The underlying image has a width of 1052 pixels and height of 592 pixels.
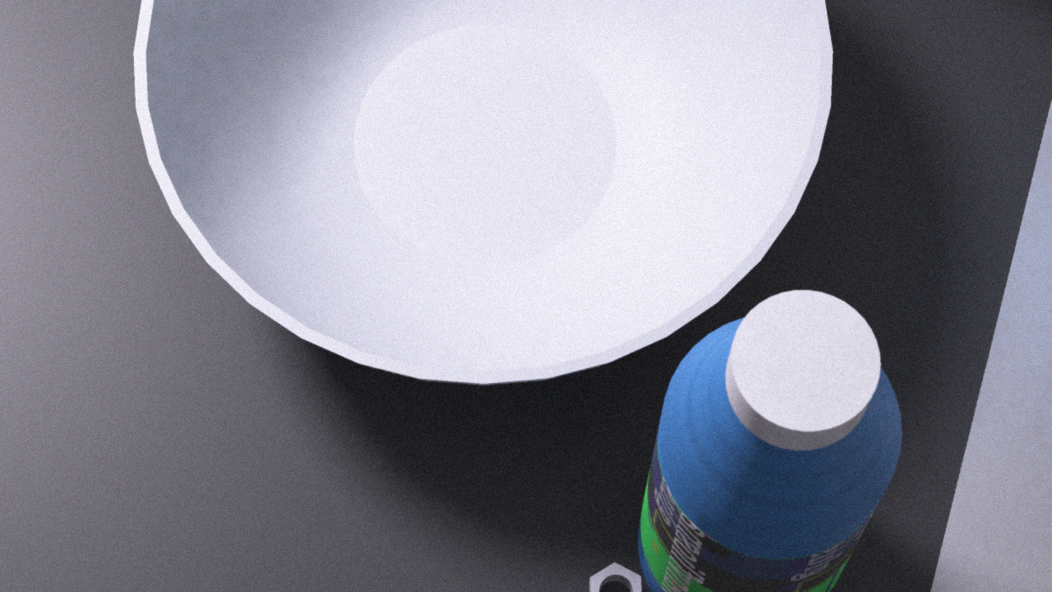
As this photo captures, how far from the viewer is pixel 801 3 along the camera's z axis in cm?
60.8

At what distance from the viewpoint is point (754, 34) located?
2.061 feet

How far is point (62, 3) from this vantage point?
0.666 m

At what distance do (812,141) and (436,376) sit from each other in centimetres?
11.0

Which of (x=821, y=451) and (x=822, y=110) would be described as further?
(x=822, y=110)

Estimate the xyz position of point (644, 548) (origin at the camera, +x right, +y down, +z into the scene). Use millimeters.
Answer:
(29, 63, 593)

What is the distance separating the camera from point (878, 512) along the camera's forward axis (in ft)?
2.022

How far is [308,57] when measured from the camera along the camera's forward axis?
25.55 inches

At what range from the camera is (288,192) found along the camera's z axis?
2.076 feet

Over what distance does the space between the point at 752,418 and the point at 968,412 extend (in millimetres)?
162

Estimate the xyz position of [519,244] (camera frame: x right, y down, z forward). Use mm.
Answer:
(-2, -14, 637)

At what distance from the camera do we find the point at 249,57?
63.6cm

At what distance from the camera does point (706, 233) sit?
0.617 m

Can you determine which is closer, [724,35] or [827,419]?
[827,419]

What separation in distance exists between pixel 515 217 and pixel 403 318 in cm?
4.5

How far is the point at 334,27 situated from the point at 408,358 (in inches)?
4.38

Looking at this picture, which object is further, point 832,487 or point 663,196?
point 663,196
